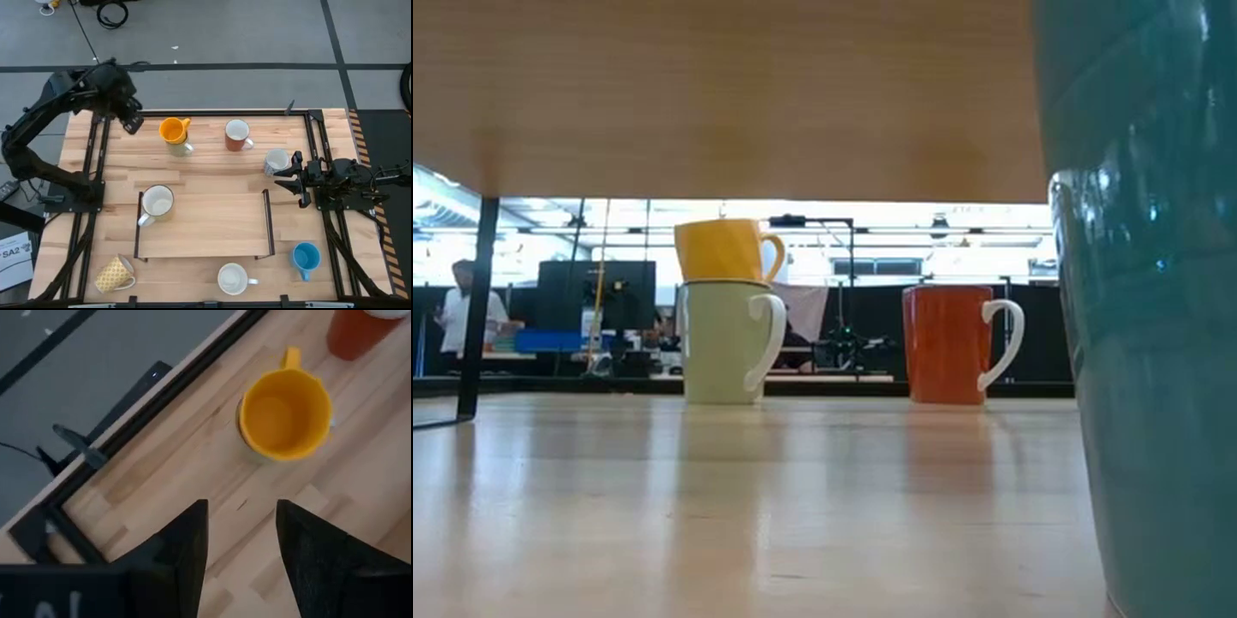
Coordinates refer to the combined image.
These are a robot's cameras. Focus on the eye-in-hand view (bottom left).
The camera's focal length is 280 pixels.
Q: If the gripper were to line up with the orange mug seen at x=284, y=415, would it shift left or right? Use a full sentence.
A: The side of the gripper that the orange mug seen at x=284, y=415 is on is the right.
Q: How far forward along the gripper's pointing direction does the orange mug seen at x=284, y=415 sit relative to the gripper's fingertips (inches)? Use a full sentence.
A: For the fingertips to be even with the orange mug seen at x=284, y=415, the arm must advance 9.4 inches.
